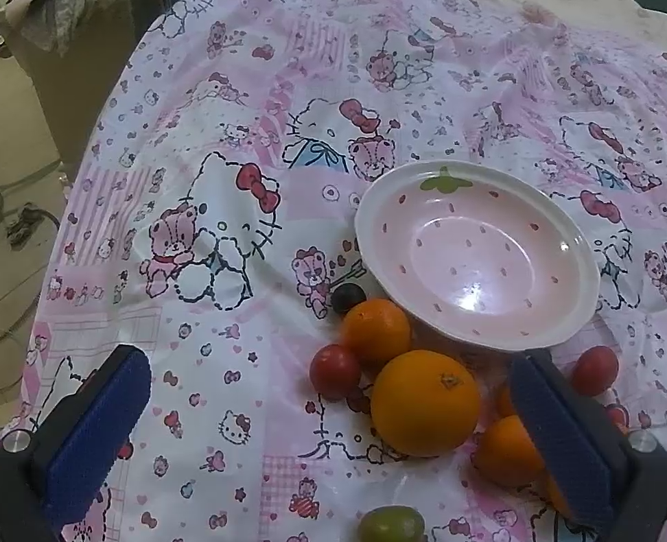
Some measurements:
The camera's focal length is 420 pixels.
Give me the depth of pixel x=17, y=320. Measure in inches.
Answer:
30.1 inches, roughly.
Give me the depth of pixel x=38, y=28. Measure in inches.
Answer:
20.9 inches, roughly.
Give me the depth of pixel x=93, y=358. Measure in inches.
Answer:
9.6 inches, roughly.
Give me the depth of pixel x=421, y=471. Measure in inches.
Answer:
8.5 inches, roughly.
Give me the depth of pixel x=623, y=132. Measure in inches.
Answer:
17.5 inches, roughly.
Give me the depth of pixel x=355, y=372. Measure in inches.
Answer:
9.2 inches, roughly.
